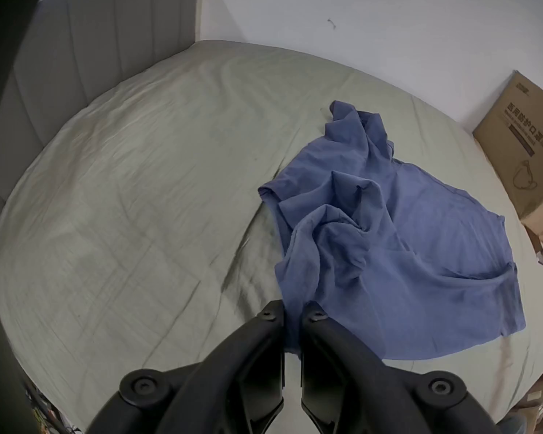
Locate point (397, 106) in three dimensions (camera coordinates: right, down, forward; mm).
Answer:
(415, -377, 539)

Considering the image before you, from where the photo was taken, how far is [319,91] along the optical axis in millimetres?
472

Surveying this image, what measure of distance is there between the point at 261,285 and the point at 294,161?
18.8 cm

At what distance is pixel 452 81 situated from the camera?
1.855 ft

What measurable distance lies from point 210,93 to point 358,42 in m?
0.71

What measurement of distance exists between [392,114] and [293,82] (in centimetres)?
30.5

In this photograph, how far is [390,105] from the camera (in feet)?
1.71

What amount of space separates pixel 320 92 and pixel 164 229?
49.0 cm

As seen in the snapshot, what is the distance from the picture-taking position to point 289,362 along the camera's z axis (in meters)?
0.17

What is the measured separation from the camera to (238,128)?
0.33m

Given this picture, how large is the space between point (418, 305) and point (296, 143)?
30.8 cm

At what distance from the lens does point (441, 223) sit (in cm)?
28.9

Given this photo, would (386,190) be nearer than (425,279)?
No

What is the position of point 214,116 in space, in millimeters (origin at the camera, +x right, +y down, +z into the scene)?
(-109, -185, 347)

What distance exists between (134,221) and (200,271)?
109 mm

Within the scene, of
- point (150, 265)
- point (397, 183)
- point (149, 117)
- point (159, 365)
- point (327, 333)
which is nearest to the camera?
point (327, 333)

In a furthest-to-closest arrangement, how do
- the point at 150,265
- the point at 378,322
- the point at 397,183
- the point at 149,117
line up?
the point at 149,117 → the point at 397,183 → the point at 150,265 → the point at 378,322

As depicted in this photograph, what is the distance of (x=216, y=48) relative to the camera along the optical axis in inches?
24.34

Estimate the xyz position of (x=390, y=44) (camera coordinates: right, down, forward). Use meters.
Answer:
(0.478, -0.735, 0.566)

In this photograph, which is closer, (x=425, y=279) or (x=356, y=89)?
(x=425, y=279)

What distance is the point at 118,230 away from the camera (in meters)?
0.21

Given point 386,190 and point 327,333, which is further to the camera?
point 386,190

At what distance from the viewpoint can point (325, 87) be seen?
1.624 feet
